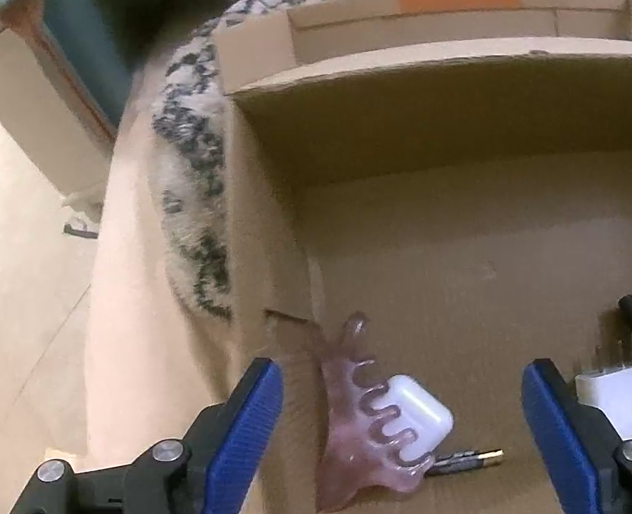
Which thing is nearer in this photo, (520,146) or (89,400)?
(520,146)

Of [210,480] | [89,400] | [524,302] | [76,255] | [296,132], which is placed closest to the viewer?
[210,480]

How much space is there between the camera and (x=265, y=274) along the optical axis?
0.579 feet

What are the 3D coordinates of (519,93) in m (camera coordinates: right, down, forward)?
(0.088, -0.073, 0.167)

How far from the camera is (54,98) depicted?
460 mm

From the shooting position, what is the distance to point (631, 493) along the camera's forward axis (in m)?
0.053

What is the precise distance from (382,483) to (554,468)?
123 millimetres

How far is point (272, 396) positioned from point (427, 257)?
0.148 metres

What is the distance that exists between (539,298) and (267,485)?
173 mm

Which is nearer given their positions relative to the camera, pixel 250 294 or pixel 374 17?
pixel 250 294

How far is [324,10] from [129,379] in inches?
11.98

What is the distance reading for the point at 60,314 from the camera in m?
0.946

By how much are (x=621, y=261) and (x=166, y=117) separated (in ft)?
1.010

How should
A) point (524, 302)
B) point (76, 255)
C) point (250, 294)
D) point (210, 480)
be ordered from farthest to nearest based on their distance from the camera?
point (76, 255) → point (524, 302) → point (250, 294) → point (210, 480)

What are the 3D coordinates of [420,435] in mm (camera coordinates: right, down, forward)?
(48, 88, 196)

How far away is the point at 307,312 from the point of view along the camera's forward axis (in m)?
0.232

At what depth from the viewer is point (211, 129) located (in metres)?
0.263

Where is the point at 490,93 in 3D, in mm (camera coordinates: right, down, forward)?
(74, -72, 168)

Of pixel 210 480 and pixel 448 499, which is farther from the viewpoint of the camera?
pixel 448 499

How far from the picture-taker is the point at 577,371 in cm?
20.3

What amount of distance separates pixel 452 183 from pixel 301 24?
0.178m

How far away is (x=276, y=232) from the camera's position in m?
0.202

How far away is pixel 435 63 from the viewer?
0.149 m
